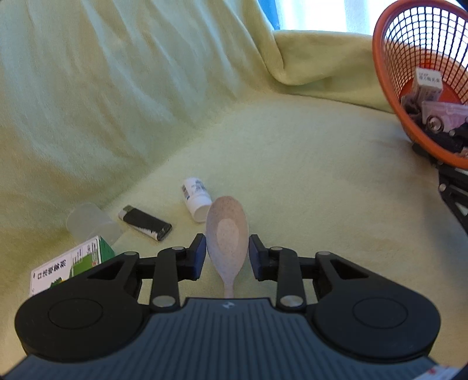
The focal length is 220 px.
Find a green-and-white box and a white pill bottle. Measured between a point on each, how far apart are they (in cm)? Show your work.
Green-and-white box: pixel (73, 266), depth ~ 15.7 cm
White pill bottle: pixel (196, 200), depth ~ 20.5 cm
Offset in the image plane ~ 13.1 cm
Depth offset = 20.5 - 15.7 = 4.8 cm
Distance = sqrt(offset in the image plane**2 + depth offset**2) = sqrt(13.1**2 + 4.8**2) = 14.0 cm
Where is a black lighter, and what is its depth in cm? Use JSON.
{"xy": [145, 223], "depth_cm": 20.7}
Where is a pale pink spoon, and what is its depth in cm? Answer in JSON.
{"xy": [226, 222], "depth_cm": 14.7}
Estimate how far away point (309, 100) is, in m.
0.39
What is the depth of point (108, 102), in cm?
22.6
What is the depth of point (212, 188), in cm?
23.8
